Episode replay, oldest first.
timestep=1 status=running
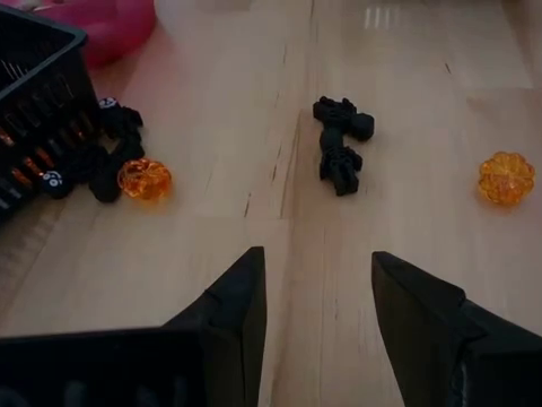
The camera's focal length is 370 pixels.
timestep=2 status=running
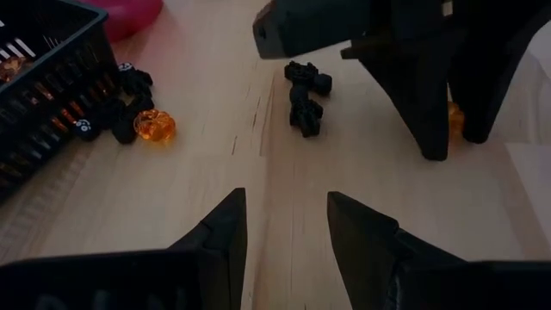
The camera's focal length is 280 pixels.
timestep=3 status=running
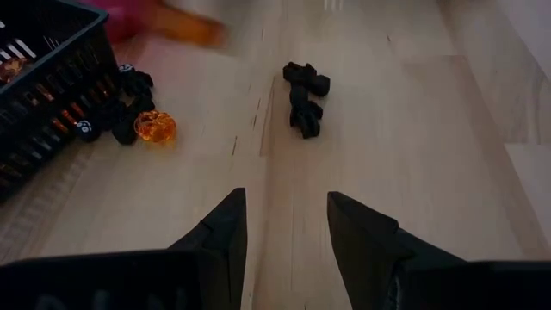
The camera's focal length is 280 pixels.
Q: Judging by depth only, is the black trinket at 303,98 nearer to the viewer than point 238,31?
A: yes
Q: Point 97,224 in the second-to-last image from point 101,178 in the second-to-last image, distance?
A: 28 millimetres
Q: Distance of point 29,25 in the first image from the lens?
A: 186 millimetres
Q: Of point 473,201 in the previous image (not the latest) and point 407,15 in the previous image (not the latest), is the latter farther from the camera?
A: no
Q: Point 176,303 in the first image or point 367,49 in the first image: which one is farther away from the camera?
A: point 367,49 in the first image
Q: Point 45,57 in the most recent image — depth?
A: 145 millimetres
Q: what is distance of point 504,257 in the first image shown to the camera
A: 142 millimetres
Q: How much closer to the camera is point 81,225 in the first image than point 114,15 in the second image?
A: 39 millimetres
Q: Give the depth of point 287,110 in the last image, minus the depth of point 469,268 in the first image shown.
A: 41 millimetres
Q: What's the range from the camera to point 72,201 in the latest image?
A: 157 millimetres
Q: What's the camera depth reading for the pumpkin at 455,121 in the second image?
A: 160 millimetres
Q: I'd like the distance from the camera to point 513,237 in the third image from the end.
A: 146 millimetres
